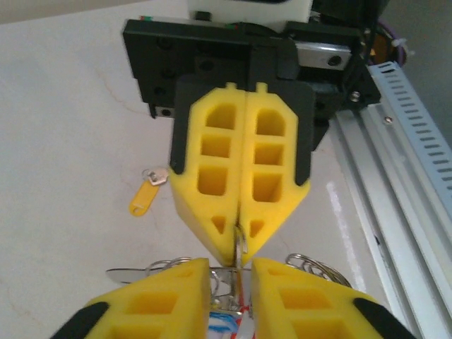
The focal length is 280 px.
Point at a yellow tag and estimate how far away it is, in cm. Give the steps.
Location: (146, 193)
Opposite edges: (133, 215), (151, 185)
Size in pixels = sqrt((151 - 133)**2 + (215 - 185)**2) = 35 px
Actual size ~ 4.1 cm
Depth = focal length * actual size / size in pixels = 280 * 4.1 / 35 = 32.8 cm
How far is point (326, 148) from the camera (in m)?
0.337
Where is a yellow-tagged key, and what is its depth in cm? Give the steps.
Location: (154, 178)
Opposite edges: (130, 213), (160, 168)
Size in pixels = sqrt((160 - 130)**2 + (213 - 168)**2) = 54 px
Actual size ~ 6.5 cm
Depth = focal length * actual size / size in pixels = 280 * 6.5 / 54 = 33.7 cm
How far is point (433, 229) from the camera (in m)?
0.276
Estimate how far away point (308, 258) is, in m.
0.272
